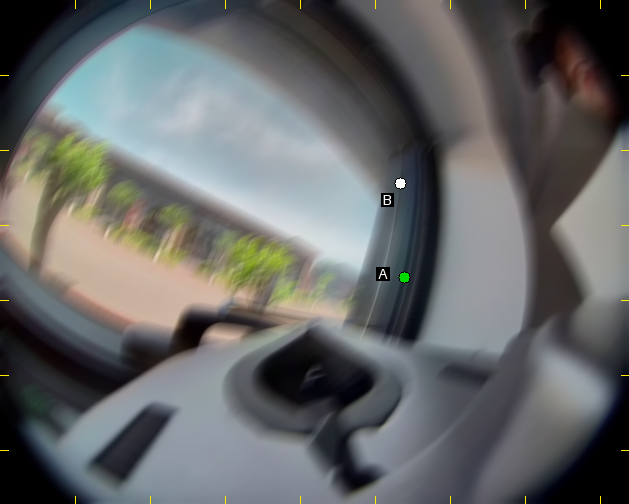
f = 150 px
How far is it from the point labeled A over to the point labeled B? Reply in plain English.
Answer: The point labeled B lies at a distance from the point labeled A of about 0.334 m.
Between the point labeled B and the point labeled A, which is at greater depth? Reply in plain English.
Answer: Depth comparison of the point labeled B and the point labeled A: the farther is the point labeled B.
